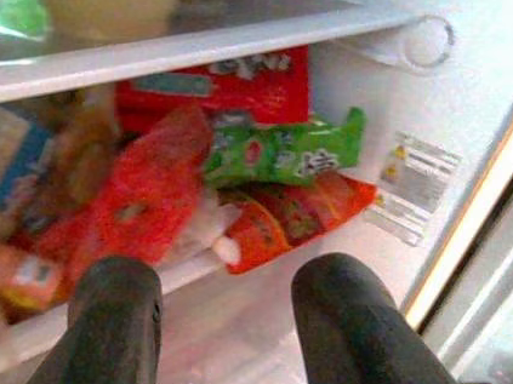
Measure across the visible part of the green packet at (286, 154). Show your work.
Actual size: about 4.9 cm
Opposite edges: (282, 125), (290, 184)
Size in the image = sqrt((290 - 282)^2 + (184 - 125)^2) = 60 px
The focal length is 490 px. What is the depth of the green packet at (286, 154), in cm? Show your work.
Distance = focal length * actual size / size in the image = 490 * 4.9 / 60 = 40.0 cm
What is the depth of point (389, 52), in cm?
41.0
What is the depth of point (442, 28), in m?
0.375
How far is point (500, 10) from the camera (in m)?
0.349
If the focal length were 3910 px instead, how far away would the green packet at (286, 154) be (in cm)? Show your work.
Distance = focal length * actual size / size in the image = 3910 * 4.9 / 60 = 319.3 cm
